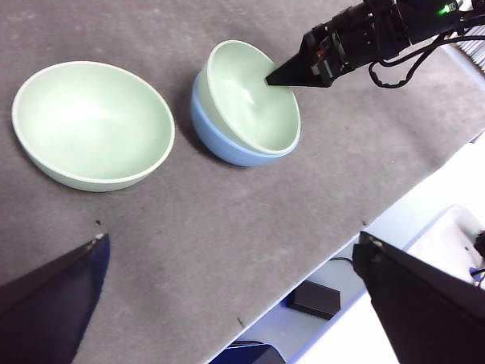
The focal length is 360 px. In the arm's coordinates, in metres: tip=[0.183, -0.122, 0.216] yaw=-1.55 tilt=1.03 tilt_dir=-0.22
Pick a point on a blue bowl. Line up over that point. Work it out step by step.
Blue bowl: at (221, 135)
Spot straight below the gripper: (138, 350)
Error right in the picture ~ 0.044 m
Error up in the picture ~ 0.189 m
Picture right, in the arm's axes = (cos(yaw), sin(yaw)) = (cos(-1.55), sin(-1.55)) = (0.021, -1.000)
Picture up, in the arm's axes = (-sin(yaw), cos(yaw)) = (1.000, 0.021)
Move = error right * picture right + error up * picture up = 0.044 * (0.021, -1.000) + 0.189 * (1.000, 0.021) = (0.190, -0.040) m
Target = tip + move = (0.183, -0.122) + (0.190, -0.040) = (0.373, -0.162) m
Length of the move = sqrt(0.190**2 + (-0.040)**2) = 0.194 m
Lined up to begin with (within 0.02 m)? 0.194 >= 0.02, so no
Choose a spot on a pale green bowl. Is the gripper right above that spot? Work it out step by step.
Pale green bowl: at (248, 95)
Spot straight below the gripper: (138, 350)
Error right in the picture ~ 0.089 m
Error up in the picture ~ 0.297 m
Picture right, in the arm's axes = (cos(yaw), sin(yaw)) = (cos(-1.55), sin(-1.55)) = (0.021, -1.000)
Picture up, in the arm's axes = (-sin(yaw), cos(yaw)) = (1.000, 0.021)
Move = error right * picture right + error up * picture up = 0.089 * (0.021, -1.000) + 0.297 * (1.000, 0.021) = (0.299, -0.083) m
Target = tip + move = (0.183, -0.122) + (0.299, -0.083) = (0.482, -0.205) m
Length of the move = sqrt(0.299**2 + (-0.083)**2) = 0.310 m
Lined up (within 0.02 m)? 0.310 >= 0.02, so no
